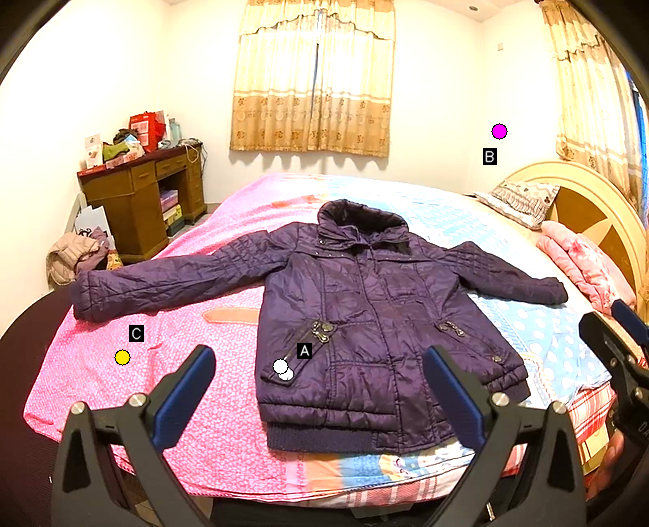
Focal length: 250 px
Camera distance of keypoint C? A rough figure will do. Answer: 258 millimetres.
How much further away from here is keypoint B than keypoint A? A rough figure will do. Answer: 1160 millimetres.
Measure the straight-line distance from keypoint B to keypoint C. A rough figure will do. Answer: 2577 millimetres.
